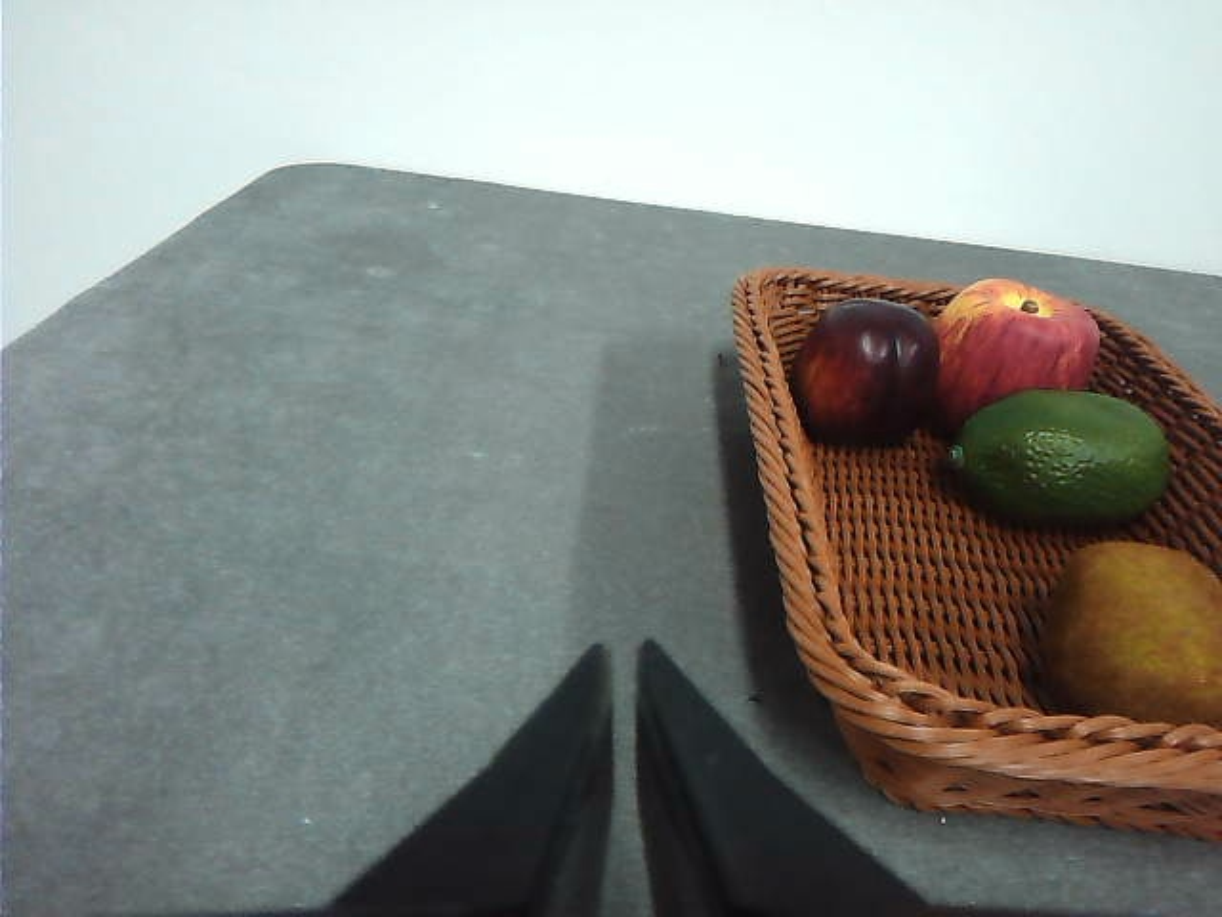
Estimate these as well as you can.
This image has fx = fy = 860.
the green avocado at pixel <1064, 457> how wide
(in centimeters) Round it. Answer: 5 centimeters or so.
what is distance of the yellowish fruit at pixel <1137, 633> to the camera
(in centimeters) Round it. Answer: I'd estimate 25 centimeters.
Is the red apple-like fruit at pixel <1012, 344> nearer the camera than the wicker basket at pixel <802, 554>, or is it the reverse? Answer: The nearer one is the wicker basket.
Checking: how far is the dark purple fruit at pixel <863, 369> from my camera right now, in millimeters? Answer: Maybe 366 millimeters.
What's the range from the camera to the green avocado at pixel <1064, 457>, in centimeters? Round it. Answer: It's 33 centimeters away.
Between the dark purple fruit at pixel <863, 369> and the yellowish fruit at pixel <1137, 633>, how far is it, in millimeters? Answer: It comes to 155 millimeters.
